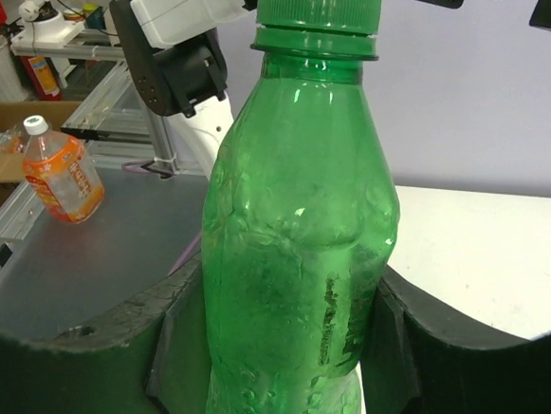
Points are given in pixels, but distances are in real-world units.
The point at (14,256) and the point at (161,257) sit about 0.260 metres from each other.
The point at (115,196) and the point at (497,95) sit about 0.723 metres from each other.
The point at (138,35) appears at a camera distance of 0.425 metres.
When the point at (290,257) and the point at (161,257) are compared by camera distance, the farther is the point at (161,257).
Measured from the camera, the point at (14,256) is 0.737 metres away.
